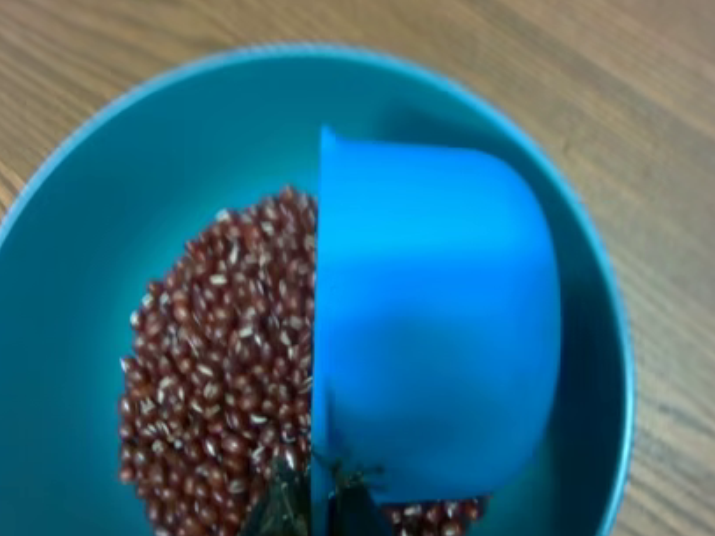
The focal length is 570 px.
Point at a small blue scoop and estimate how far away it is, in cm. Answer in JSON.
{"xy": [438, 311], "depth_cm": 9.8}
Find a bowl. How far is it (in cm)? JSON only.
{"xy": [201, 143], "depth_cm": 17.9}
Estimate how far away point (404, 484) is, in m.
0.105
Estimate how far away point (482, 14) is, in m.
0.258
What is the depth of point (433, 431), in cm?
10.0
